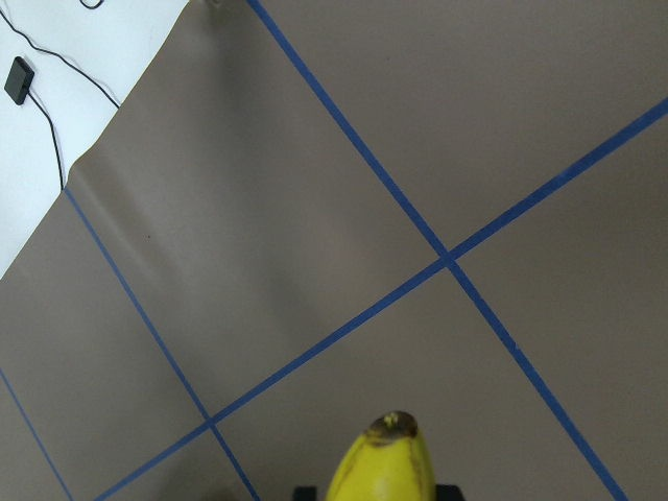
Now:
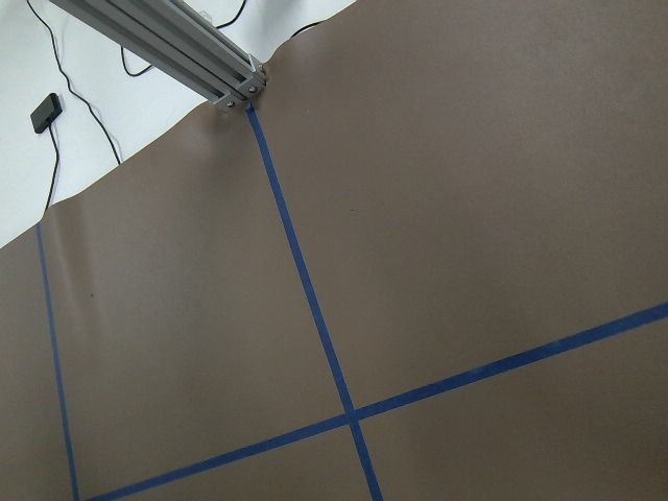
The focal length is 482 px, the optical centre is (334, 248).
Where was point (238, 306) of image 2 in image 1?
[300, 195]
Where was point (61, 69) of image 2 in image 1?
[14, 28]
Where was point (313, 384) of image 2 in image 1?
[400, 242]
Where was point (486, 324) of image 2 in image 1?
[563, 124]
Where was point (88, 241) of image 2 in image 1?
[123, 186]
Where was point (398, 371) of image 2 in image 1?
[482, 201]
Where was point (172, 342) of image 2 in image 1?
[246, 252]
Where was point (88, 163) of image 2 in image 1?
[84, 116]
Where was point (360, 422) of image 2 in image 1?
[457, 260]
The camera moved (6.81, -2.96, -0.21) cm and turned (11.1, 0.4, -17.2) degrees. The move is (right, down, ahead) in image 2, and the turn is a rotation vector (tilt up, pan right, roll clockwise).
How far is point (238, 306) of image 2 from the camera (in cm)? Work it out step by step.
Match in image 1: (300, 195)
Lens distortion: small
With the camera's turn undone = (300, 195) rotated by (-11.1, -0.4, 17.2) degrees = (300, 279)
Shift in x = 300 - 238 = 62 px
Pixels from centre = 300 - 334 = -34 px
Depth = (focal length * move right - pixels from centre * move ahead) / shift = (482 * 6.81 - (-34) * (-0.21)) / 62 = (3282.42 - 7.14) / 62 = 3275.28 / 62 = 52.8 cm
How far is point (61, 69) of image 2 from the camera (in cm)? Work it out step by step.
Match in image 1: (14, 28)
Lens distortion: small
With the camera's turn undone = (14, 28) rotated by (-11.1, -0.4, 17.2) degrees = (95, 55)
Shift in x = 95 - 61 = 34 px
Pixels from centre = 95 - 334 = -239 px
Depth = (focal length * move right - pixels from centre * move ahead) / shift = (482 * 6.81 - (-239) * (-0.21)) / 34 = (3282.42 - 50.19) / 34 = 3232.23 / 34 = 95.1 cm
